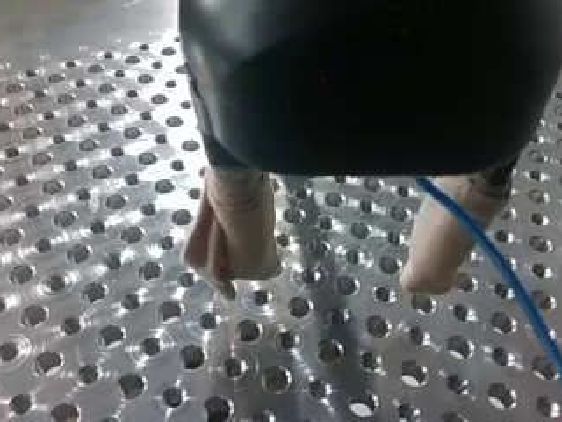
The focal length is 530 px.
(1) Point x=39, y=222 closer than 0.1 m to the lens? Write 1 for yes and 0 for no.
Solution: 0
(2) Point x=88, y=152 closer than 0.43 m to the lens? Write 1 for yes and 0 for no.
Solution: 1
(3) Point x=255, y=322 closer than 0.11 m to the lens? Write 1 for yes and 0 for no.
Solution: 0
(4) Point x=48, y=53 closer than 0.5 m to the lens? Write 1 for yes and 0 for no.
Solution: 1
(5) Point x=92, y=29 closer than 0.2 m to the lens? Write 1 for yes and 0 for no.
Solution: 0
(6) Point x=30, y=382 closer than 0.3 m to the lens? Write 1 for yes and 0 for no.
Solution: 1
